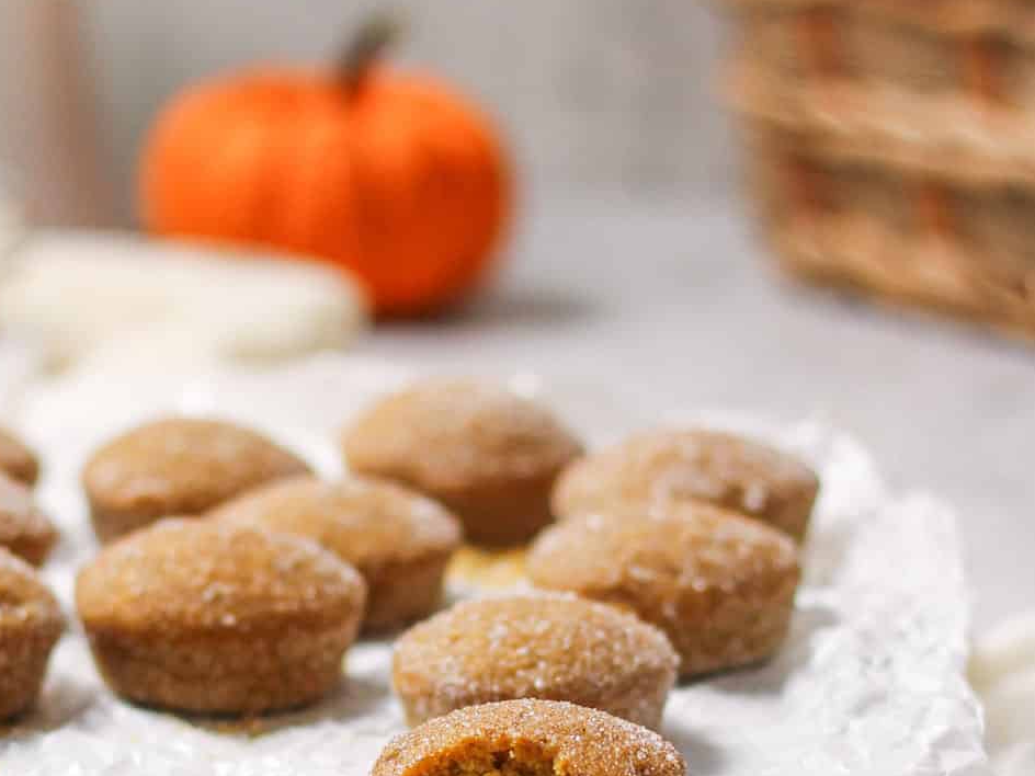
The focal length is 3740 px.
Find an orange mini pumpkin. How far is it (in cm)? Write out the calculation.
Location: (338, 172)
Opposite edges: (148, 140), (507, 204)
Apparent span = √((507 − 148)² + (204 − 140)²) = 365 px
Physical span ≈ 9.8 cm
Depth = focal length × physical span / apparent span = 3740 × 9.8 / 365 = 100.4 cm
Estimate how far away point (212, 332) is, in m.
0.886
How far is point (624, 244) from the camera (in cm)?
110.2
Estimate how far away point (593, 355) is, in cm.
96.5
